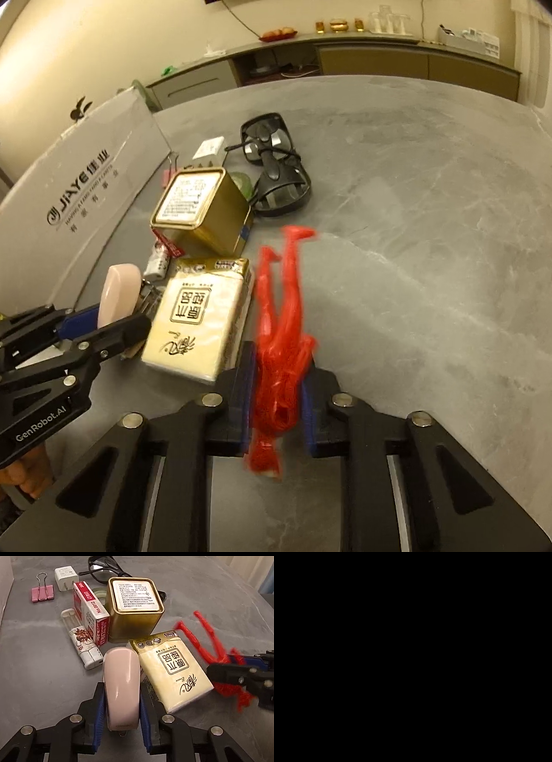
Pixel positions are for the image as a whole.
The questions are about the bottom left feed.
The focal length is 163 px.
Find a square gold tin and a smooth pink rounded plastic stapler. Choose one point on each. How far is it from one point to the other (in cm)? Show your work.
Square gold tin: at (134, 608), depth ~ 13.7 cm
Smooth pink rounded plastic stapler: at (121, 688), depth ~ 9.9 cm
Difference in the image plane ~ 5.9 cm
Depth difference = 13.7 - 9.9 = 3.8 cm
Distance = sqrt(difference in the image plane**2 + depth difference**2) = sqrt(5.9**2 + 3.8**2) = 7.0 cm
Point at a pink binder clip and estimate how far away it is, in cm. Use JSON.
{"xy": [42, 592], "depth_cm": 20.1}
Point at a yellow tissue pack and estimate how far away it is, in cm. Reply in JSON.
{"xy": [174, 670], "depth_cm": 13.1}
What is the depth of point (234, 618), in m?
0.250
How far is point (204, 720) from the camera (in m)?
0.130
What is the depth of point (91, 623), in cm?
15.2
